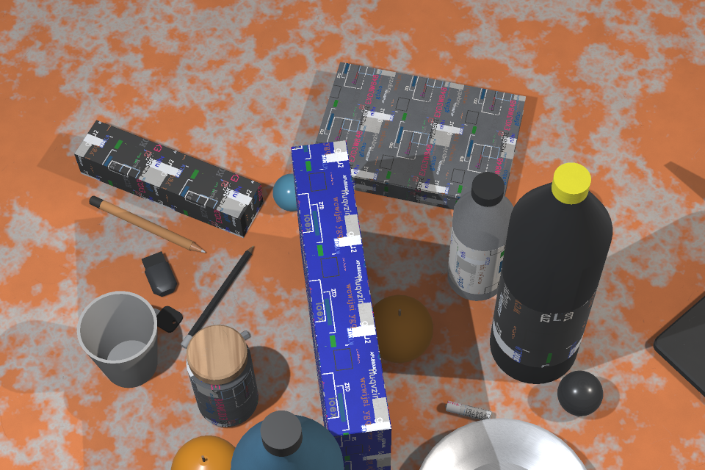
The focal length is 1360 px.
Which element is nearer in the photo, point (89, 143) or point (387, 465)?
point (387, 465)

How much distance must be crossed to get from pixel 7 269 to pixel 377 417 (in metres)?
0.498

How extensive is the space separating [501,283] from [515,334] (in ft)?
0.195

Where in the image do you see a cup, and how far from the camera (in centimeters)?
(120,337), 136.2 centimeters

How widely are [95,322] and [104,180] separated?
0.665ft

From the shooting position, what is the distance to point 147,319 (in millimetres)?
1320

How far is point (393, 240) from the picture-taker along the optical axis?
4.683 feet

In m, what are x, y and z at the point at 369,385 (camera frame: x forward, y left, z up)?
(1.128, -0.014, -0.124)

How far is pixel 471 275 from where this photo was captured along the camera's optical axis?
1346 mm

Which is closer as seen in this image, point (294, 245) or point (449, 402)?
point (449, 402)

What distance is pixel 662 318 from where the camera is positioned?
137.8 cm

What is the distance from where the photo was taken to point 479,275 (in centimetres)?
134.3

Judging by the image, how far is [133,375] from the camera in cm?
131.5

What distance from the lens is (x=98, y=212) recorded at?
145.0 cm

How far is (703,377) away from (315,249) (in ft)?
1.376

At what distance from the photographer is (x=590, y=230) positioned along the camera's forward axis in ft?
3.701

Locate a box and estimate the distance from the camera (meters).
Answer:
[341, 307], 1.164 meters

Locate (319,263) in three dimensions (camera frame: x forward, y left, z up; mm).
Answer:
(1186, 28, -25)

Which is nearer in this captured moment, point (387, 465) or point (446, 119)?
point (387, 465)
